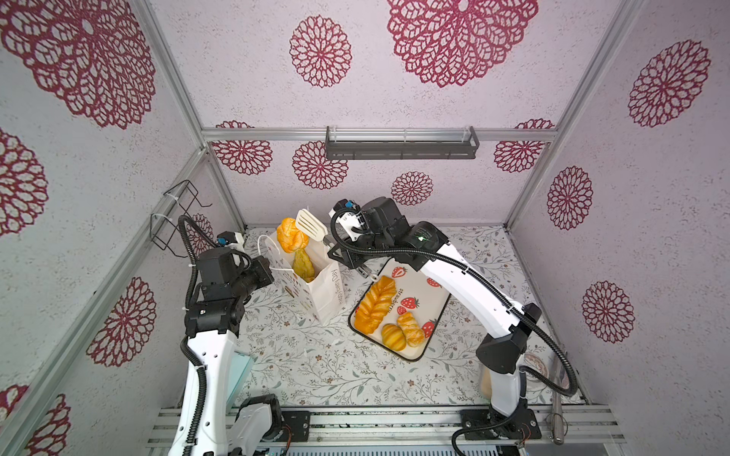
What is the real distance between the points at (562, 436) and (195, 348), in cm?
88.3
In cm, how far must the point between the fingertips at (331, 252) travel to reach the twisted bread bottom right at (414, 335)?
39.3
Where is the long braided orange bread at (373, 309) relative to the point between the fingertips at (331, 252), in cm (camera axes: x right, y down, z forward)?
11.2, 19.1, 24.7
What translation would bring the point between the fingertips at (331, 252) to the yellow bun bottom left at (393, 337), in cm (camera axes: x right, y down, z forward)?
17.3, 26.2, 16.7
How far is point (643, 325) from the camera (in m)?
0.693
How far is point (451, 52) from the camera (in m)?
0.784
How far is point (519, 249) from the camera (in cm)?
122.8
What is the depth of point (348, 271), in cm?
108.7
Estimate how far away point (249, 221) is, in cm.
126.6
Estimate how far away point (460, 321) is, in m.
0.956
